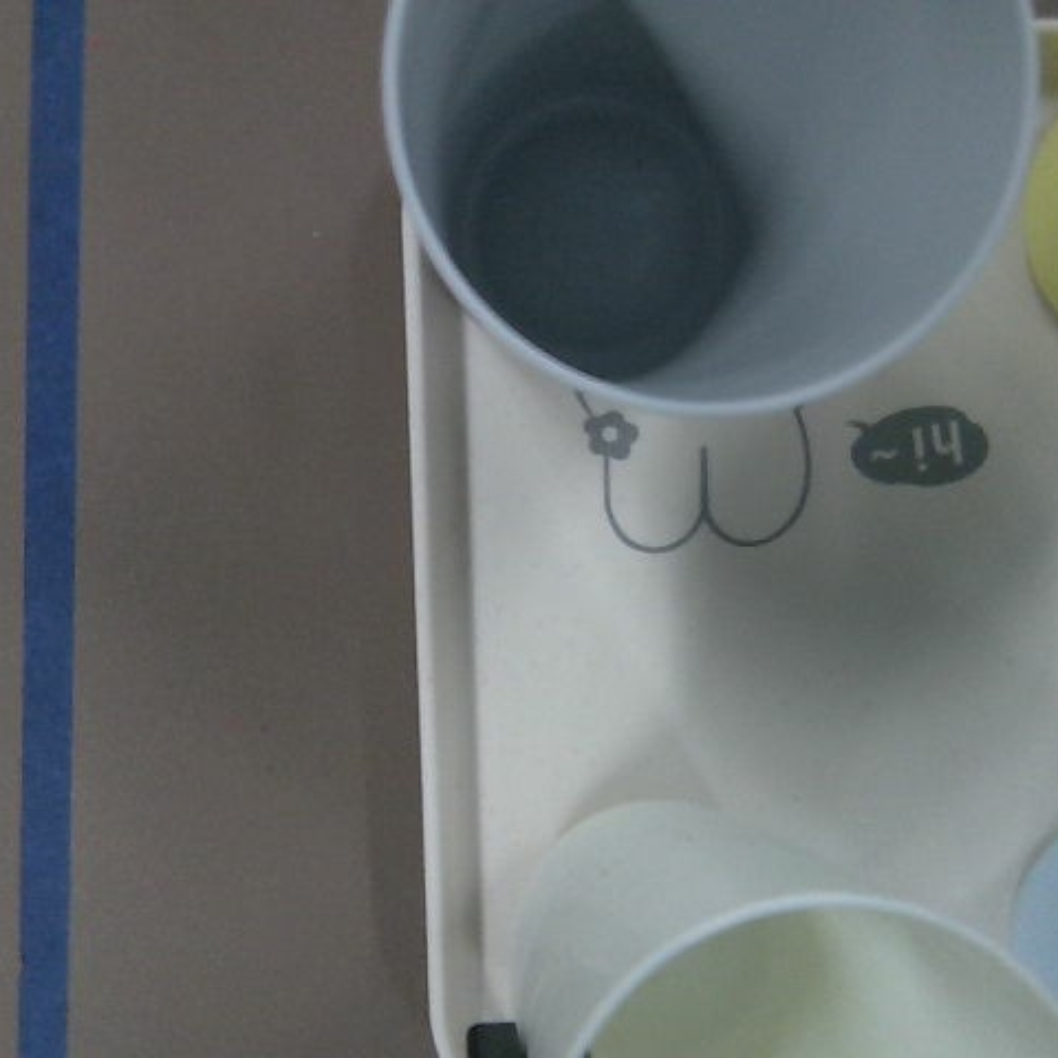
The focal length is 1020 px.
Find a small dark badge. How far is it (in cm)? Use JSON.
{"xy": [922, 446], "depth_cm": 20.8}
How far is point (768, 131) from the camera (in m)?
0.18
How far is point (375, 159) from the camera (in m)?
0.20
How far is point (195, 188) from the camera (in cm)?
19.9
